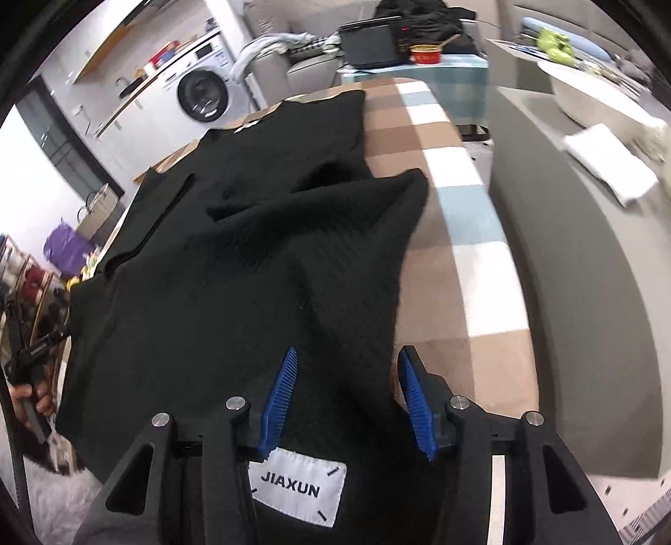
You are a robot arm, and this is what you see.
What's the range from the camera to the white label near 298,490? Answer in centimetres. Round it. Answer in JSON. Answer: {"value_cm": 11}
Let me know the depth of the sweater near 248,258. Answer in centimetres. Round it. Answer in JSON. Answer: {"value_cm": 21}
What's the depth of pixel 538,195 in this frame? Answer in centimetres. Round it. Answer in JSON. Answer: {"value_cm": 17}
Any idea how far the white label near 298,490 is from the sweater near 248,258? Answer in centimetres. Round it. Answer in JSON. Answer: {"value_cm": 17}
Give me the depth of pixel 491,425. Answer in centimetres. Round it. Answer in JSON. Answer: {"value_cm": 6}
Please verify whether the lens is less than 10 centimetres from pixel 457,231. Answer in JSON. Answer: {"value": false}
